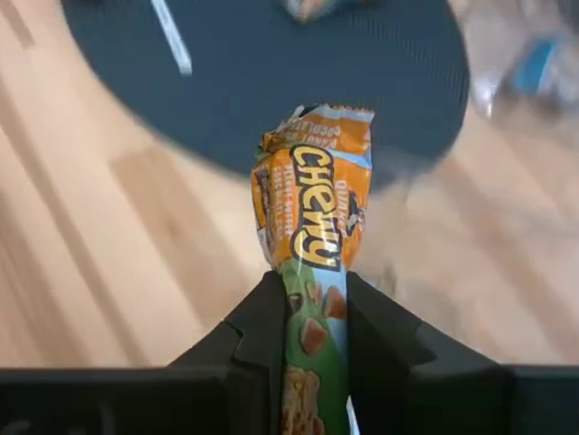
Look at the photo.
Along the viewing direction, how far away is point (375, 104), in inches? Return JSON.

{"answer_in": 13.4}

What distance separates point (392, 190) from the camera, in inches? Return JSON.

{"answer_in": 12.4}

Point (483, 163) is how far from the camera, in inches? Return JSON.

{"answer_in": 14.2}

Check which of point (252, 296) and point (171, 377) is farther from the camera. Return JSON.

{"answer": "point (252, 296)"}

distance camera point (30, 161)
Report lengths in inches. Return JSON.

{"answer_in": 9.0}

